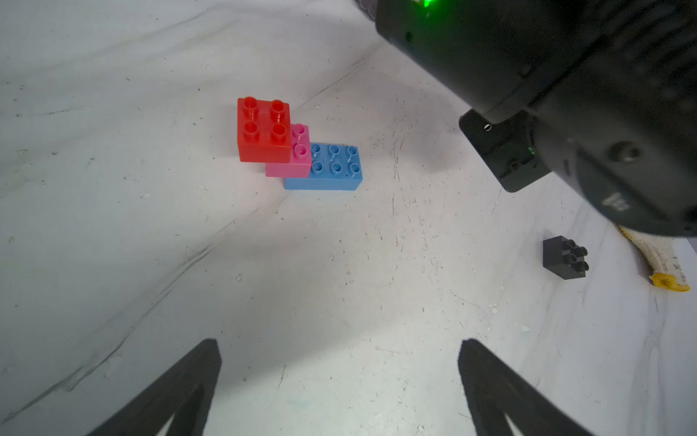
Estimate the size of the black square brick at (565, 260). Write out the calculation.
Actual span ≈ 4.1 cm
Edges: (565, 238), (565, 279)
Span in the image = 279 - 238 = 41 px
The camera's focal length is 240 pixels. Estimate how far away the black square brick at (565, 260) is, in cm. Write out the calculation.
Distance from the camera = focal length × actual span / span in the image = 240 × 4.1 / 41 = 24.0 cm
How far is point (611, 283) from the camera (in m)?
0.290
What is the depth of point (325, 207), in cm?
20.9
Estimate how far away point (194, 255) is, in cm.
16.7
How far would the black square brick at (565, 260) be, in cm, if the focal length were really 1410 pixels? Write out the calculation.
Distance from the camera = focal length × actual span / span in the image = 1410 × 4.1 / 41 = 141.0 cm
